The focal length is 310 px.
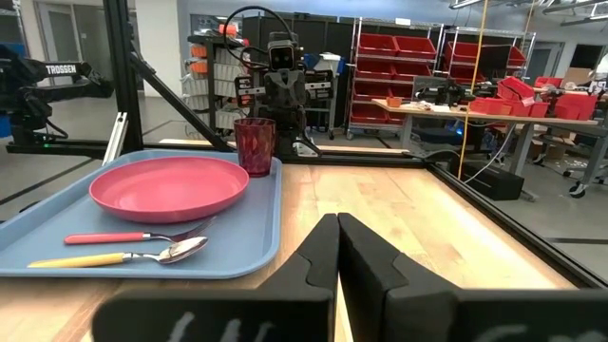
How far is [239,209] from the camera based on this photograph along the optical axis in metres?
0.505

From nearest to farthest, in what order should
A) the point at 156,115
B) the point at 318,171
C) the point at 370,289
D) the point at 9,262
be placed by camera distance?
the point at 370,289 < the point at 9,262 < the point at 318,171 < the point at 156,115

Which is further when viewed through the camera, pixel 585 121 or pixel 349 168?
pixel 585 121

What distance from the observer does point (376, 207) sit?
54.6cm

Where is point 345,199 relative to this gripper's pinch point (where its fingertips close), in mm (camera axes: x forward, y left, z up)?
(464, -63, -31)

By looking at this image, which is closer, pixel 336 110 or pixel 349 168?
pixel 349 168

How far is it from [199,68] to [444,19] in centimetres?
394.6

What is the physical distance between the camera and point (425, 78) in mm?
2912

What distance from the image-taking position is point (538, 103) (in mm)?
2612

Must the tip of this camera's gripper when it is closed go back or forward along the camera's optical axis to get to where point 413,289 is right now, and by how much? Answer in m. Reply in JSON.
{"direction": "back", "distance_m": 0.052}

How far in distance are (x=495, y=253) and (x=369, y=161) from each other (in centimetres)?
37.8

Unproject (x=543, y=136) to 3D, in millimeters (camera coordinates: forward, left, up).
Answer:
(3747, -2935, 444)

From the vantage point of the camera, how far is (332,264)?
0.222ft

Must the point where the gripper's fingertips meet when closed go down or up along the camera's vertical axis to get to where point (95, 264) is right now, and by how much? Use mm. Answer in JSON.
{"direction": "down", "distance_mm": 86}

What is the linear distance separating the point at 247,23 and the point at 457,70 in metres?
3.032

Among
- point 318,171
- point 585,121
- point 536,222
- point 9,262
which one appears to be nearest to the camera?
point 9,262

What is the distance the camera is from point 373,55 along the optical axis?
4.239 m

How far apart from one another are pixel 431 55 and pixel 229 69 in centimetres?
293.8

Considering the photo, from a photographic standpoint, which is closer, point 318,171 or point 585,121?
point 318,171

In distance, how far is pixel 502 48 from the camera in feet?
11.228

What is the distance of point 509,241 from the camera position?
0.461 meters

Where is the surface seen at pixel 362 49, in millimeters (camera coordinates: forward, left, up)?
(4244, -783, 1697)

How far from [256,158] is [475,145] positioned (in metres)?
3.649

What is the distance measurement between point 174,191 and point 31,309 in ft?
0.893

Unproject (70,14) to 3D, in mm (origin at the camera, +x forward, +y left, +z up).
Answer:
(4367, 3381, 2266)

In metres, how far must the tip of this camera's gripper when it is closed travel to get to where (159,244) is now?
0.358

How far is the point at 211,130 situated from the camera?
73.0 cm
